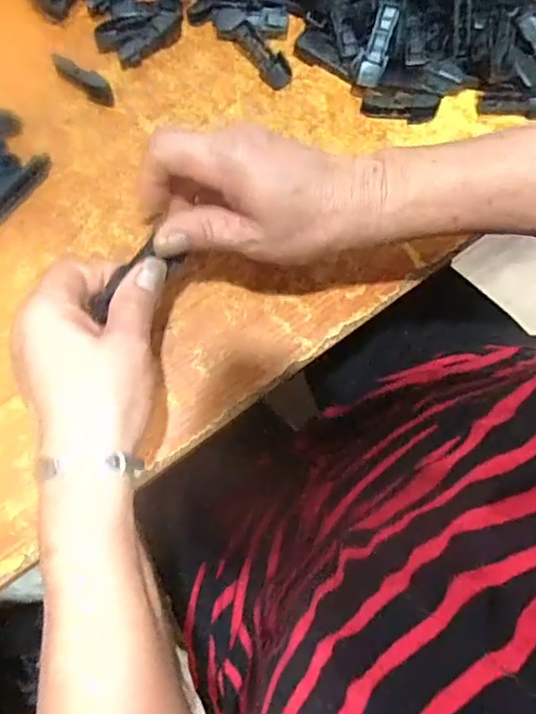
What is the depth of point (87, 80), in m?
0.387
